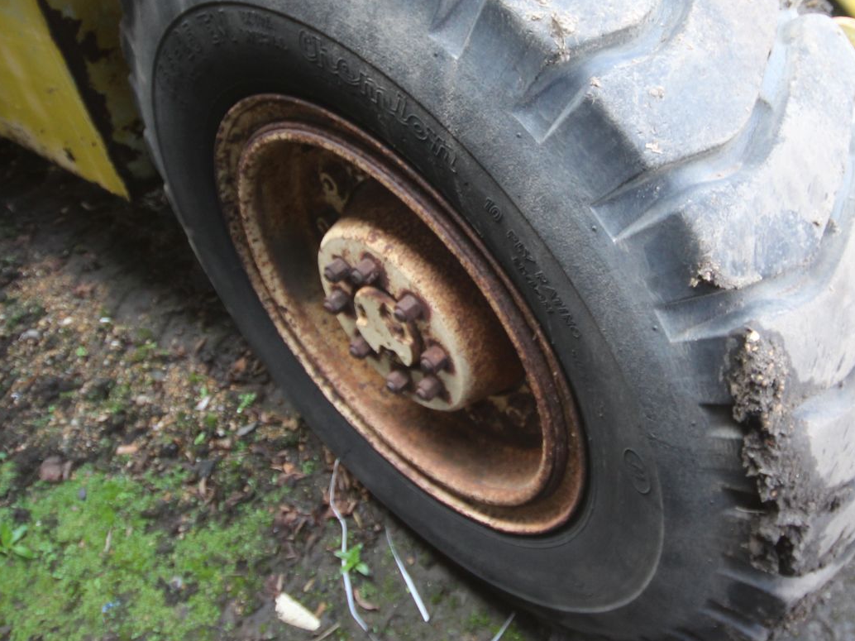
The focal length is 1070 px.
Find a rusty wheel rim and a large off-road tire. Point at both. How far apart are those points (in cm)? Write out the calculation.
Rusty wheel rim: pixel (400, 314), depth ≈ 142.1 cm
Large off-road tire: pixel (561, 179), depth ≈ 108.8 cm
Offset across the image ≈ 25.7 cm
Depth offset = 142.1 - 108.8 = 33.3 cm
Straight-line distance = √(offset across the image² + depth offset²) = √(25.7² + 33.3²) = 42.1 cm
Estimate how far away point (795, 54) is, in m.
1.176
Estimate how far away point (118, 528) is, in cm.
179.2
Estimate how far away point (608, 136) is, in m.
1.052
